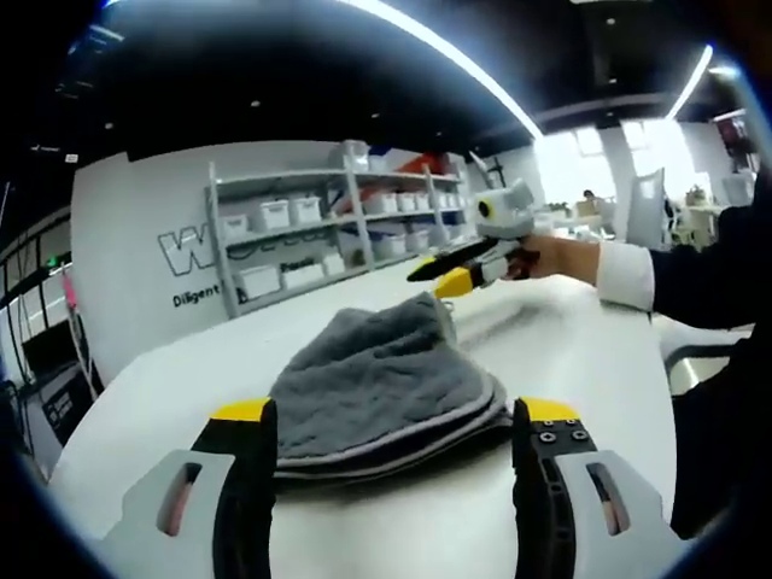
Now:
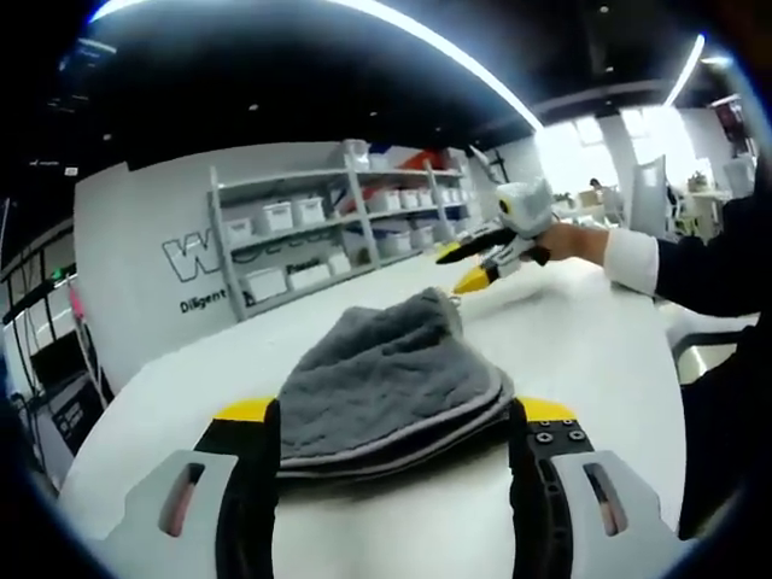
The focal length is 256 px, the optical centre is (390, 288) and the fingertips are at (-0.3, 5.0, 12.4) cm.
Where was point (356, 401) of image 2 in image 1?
[348, 403]
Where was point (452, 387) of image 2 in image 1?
[445, 393]
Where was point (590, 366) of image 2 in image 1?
[581, 375]
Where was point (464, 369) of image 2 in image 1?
[458, 375]
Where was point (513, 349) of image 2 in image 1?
[506, 357]
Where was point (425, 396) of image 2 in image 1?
[416, 400]
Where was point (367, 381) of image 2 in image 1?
[359, 384]
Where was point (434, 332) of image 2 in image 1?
[428, 337]
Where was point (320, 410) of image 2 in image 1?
[311, 411]
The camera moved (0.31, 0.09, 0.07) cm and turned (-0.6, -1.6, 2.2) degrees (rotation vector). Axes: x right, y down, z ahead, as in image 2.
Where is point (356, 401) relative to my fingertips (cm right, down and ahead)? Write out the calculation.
In image 1: (348, 403)
Lens distortion: small
Without the rotation = (348, 403) rotated by (0.6, 1.6, -2.2) degrees = (360, 401)
Disparity in x = 360 − 356 = 4 px, too small to triangulate
Estimated depth ≈ 17.1 cm
Right of the camera ≈ -2.4 cm
Down from the camera ≈ 8.1 cm
Offset = (right, down, depth) − fingertips = (-2.4, 8.1, 17.1) − (-0.3, 5.0, 12.4) = (-2.1, 3.1, 4.7) cm
Would the fingertips close on that exact spot? no
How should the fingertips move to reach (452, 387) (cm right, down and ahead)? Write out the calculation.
In image 1: (445, 393)
Lens distortion: small
Without the rotation = (445, 393) rotated by (0.6, 1.6, -2.2) degrees = (456, 388)
Disparity in x = 456 − 452 = 4 px, too small to triangulate
Estimated depth ≈ 14.5 cm
Right of the camera ≈ 3.8 cm
Down from the camera ≈ 6.0 cm
Offset = (right, down, depth) − fingertips = (3.8, 6.0, 14.5) − (-0.3, 5.0, 12.4) = (4.1, 1.0, 2.1) cm
Would the fingertips close on that exact spot? no
